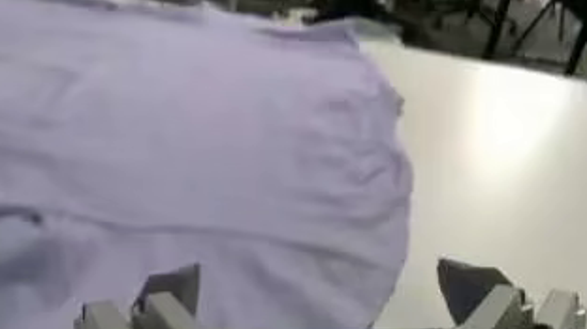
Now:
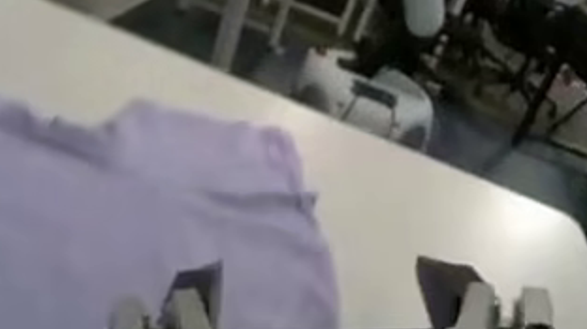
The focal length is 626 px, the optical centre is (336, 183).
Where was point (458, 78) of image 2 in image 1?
[415, 16]
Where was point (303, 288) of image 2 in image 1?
[406, 169]
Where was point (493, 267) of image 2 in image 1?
[551, 130]
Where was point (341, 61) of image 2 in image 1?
[305, 18]
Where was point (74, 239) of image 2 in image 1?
[199, 163]
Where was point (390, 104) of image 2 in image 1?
hidden
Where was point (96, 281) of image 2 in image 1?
[235, 190]
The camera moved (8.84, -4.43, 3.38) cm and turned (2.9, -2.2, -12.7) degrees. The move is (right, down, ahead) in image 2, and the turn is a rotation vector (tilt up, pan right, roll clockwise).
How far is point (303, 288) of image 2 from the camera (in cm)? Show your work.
In image 1: (406, 169)
Lens distortion: small
With the camera's turn undone = (406, 169) rotated by (-2.9, 2.2, 12.7) degrees = (428, 219)
Parallax in x = 428 - 303 = 125 px
Pixels from centre = 428 - 336 = 92 px
Depth = (focal length × move right - pixels from centre × move ahead) / parallax = (626 × 8.84 - 92 × 3.38) / 125 = (5533.84 - 310.96) / 125 = 5222.88 / 125 = 41.8 cm
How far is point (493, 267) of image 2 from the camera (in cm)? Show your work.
In image 1: (551, 130)
Lens distortion: small
With the camera's turn undone = (551, 130) rotated by (-2.9, 2.2, 12.7) degrees = (581, 213)
Parallax in x = 581 - 493 = 88 px
Pixels from centre = 581 - 336 = 245 px
Depth = (focal length × move right - pixels from centre × move ahead) / parallax = (626 × 8.84 - 245 × 3.38) / 88 = (5533.84 - 828.1) / 88 = 4705.74 / 88 = 53.5 cm
